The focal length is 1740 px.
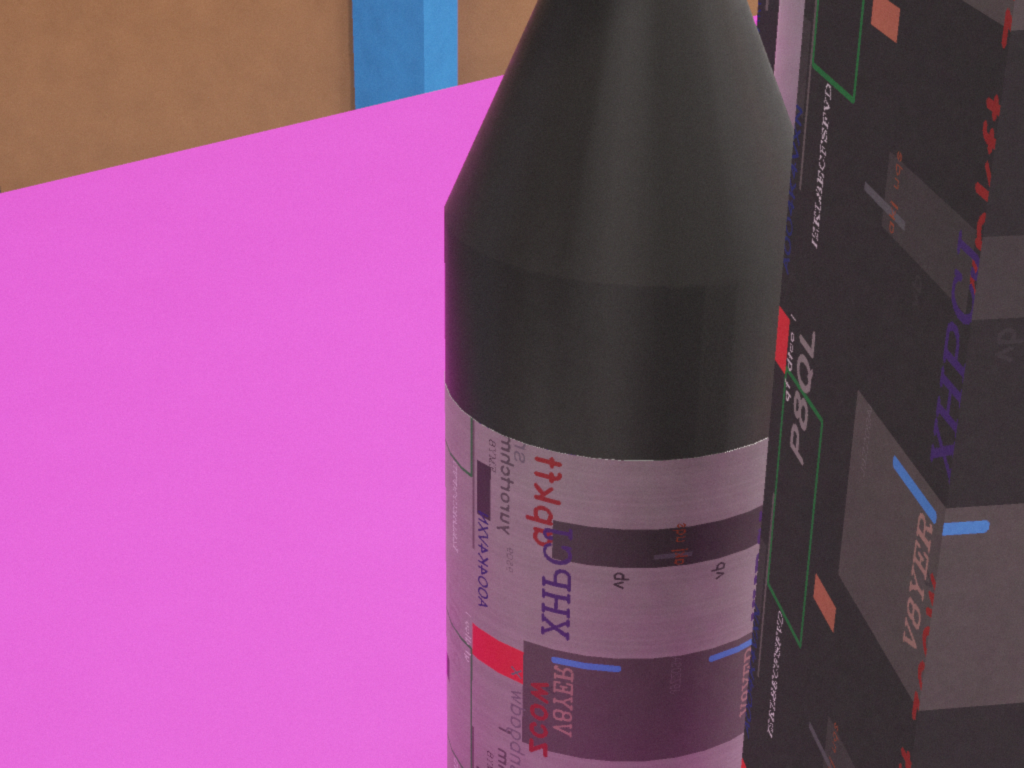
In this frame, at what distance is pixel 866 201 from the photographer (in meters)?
0.183

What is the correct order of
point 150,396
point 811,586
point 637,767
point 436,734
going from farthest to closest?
point 150,396
point 436,734
point 637,767
point 811,586

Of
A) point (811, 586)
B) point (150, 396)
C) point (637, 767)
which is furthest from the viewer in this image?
point (150, 396)

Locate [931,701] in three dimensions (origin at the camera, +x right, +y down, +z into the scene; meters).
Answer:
(0.042, 0.032, 0.176)

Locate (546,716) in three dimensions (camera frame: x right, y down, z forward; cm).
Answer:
(0.7, 6.8, 35.9)

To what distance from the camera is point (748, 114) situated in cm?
32.0

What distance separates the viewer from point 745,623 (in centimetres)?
35.5

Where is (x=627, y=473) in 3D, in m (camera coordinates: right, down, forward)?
(0.022, 0.017, 0.330)

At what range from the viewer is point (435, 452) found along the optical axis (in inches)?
25.69

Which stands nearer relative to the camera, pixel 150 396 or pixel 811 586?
pixel 811 586

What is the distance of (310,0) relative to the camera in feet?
9.150

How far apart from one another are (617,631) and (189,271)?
1.666 ft

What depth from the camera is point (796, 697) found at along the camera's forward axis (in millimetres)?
218

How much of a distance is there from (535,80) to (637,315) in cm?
4.8

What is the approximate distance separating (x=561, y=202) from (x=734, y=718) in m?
0.119

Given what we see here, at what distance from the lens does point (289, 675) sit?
0.523 m

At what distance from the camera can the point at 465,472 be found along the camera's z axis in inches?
13.88

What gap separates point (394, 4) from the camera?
265.7 cm

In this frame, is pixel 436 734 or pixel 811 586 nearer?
pixel 811 586

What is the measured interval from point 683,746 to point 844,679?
0.167 metres

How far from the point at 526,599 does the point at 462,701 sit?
4.1 cm

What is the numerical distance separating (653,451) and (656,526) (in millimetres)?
16

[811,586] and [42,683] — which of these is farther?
[42,683]
